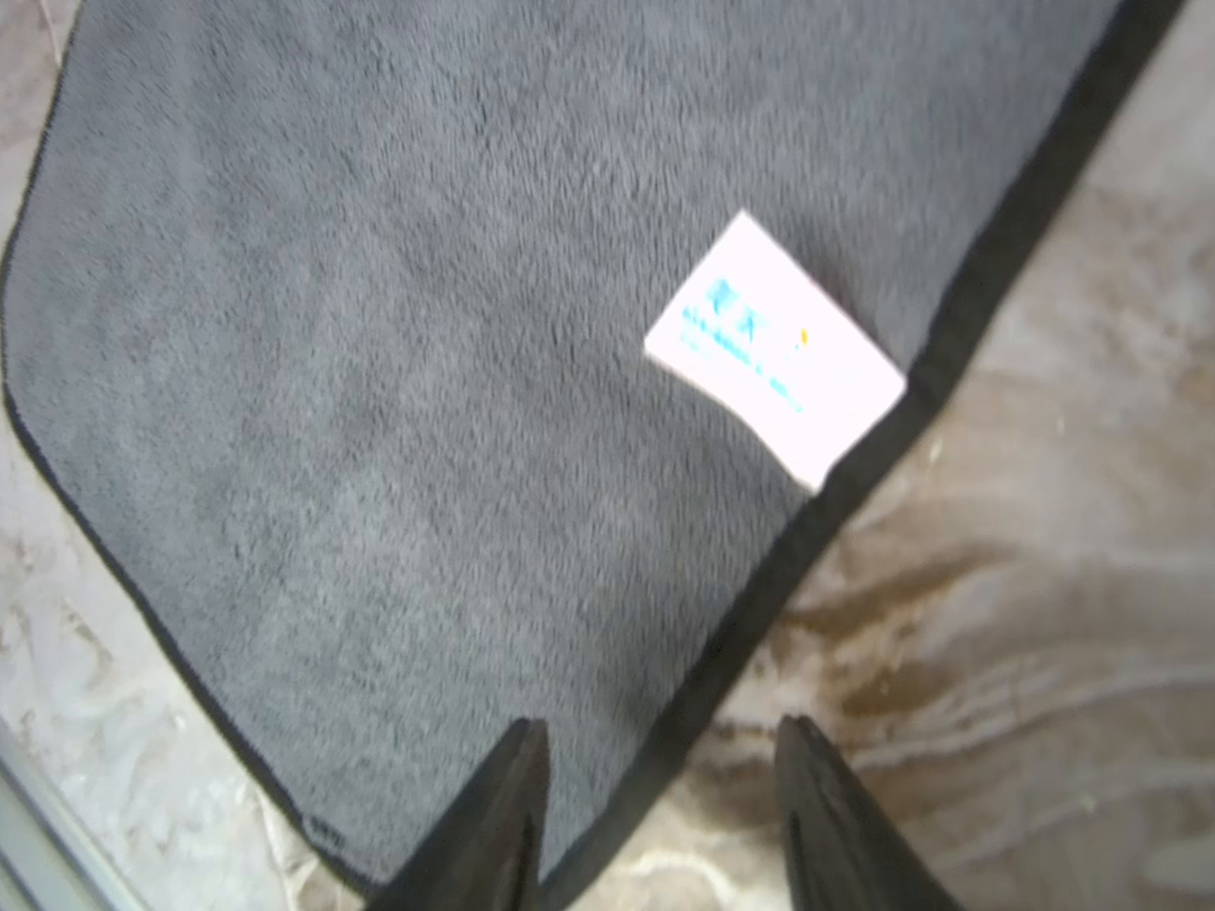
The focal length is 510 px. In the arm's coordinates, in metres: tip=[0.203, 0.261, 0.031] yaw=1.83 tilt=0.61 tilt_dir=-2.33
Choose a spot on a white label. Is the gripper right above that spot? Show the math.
White label: at (776, 348)
Going straight down, the gripper lands at: (695, 706)
Error right in the picture ≈ 0.018 m
Error up in the picture ≈ 0.072 m
Picture right, in the arm's axes = (cos(yaw), sin(yaw)) = (cos(1.83), sin(1.83)) = (-0.256, 0.967)
Picture up, in the arm's axes = (-sin(yaw), cos(yaw)) = (-0.967, -0.256)
Move = error right × picture right + error up × picture up = 0.018 × (-0.256, 0.967) + 0.072 × (-0.967, -0.256) = (-0.074, -0.001) m
Goal = tip + move = (0.203, 0.261) + (-0.074, -0.001) = (0.129, 0.260) m
Distance to move = √((-0.074)² + (-0.001)²) = 0.074 m
Lined up (within 0.02 m)? 0.074 ≥ 0.02, so no
